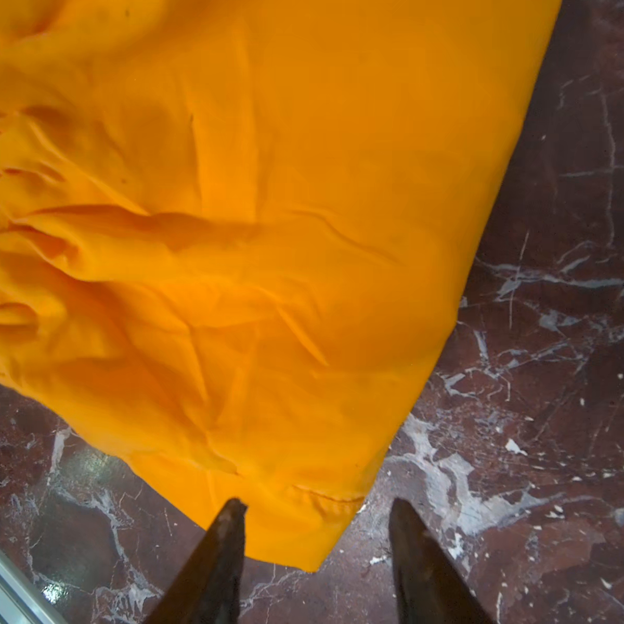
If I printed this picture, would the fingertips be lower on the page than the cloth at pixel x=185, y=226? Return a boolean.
True

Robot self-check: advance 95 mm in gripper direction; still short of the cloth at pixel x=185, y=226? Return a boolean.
False

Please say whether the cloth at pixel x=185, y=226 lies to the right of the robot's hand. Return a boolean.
False

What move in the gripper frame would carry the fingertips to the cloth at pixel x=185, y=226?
45 mm to the left / 56 mm up / 67 mm forward

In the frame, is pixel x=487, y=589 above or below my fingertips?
Below

